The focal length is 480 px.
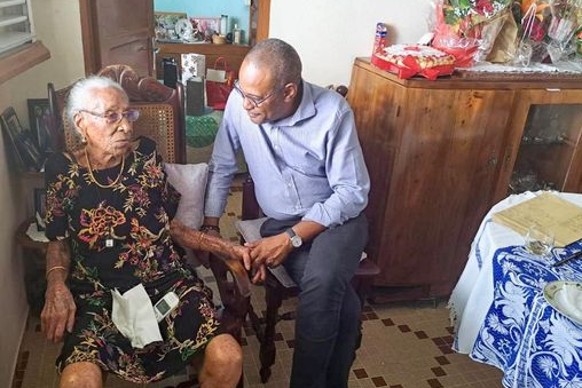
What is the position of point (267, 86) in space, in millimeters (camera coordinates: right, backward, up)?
(-74, -1504, 339)

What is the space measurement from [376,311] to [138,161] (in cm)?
141

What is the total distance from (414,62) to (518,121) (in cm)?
58

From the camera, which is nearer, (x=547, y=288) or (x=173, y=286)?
(x=547, y=288)

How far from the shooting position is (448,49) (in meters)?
2.17

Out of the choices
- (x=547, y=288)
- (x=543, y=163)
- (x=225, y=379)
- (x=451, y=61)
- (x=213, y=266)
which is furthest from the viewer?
(x=543, y=163)

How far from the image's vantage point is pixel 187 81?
12.1 ft

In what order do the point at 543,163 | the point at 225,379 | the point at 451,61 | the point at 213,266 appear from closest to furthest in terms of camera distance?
the point at 225,379
the point at 213,266
the point at 451,61
the point at 543,163

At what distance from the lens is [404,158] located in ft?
6.76

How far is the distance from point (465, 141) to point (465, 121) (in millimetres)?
89

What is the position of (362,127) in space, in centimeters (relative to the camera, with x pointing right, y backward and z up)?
(34, -228, 31)

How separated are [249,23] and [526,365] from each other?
4692 millimetres

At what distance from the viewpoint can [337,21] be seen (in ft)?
7.59

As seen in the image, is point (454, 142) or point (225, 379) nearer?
point (225, 379)

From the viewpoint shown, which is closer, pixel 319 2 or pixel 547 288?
pixel 547 288

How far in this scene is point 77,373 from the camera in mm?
1231

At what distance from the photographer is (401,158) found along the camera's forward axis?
2.05 metres

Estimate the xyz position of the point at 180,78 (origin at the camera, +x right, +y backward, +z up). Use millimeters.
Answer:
(-960, -4116, 1004)

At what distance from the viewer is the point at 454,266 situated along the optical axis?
2387mm

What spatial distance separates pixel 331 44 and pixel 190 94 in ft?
5.10

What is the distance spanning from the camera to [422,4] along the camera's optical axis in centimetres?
237

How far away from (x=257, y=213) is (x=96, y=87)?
0.82 meters

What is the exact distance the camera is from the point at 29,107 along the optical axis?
6.76ft
